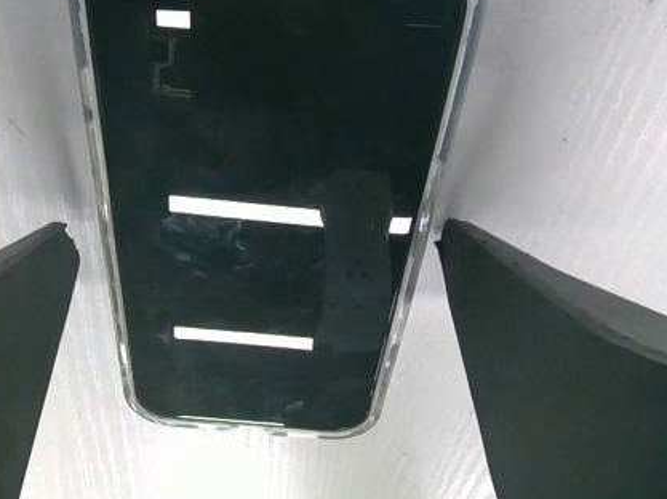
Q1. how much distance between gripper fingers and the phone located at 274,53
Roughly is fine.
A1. ~5 centimeters

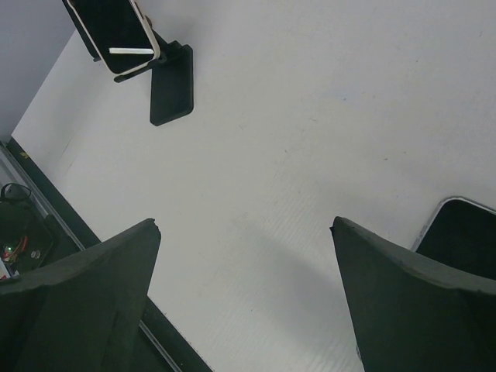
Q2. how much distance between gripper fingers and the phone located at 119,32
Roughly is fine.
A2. ~32 centimeters

